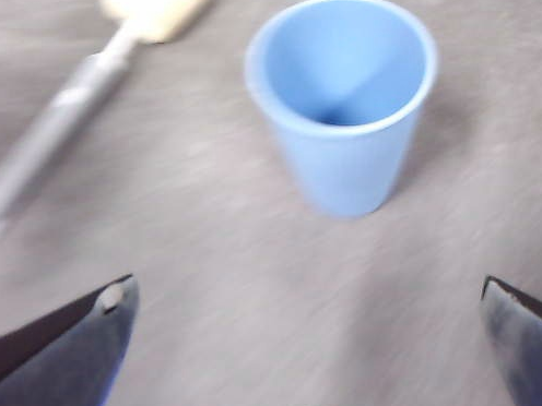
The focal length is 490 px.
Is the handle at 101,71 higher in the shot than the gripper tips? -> Yes.
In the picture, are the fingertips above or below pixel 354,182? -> In the picture, the fingertips are below pixel 354,182.
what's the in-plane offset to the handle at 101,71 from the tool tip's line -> About 15.2 centimeters left and 2.5 centimeters up.
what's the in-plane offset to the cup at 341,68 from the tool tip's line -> About 1.6 centimeters right and 4.0 centimeters up.
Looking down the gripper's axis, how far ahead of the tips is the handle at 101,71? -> Approx. 25.0 centimeters.
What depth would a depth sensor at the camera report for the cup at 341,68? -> Depth: 26.1 centimeters.
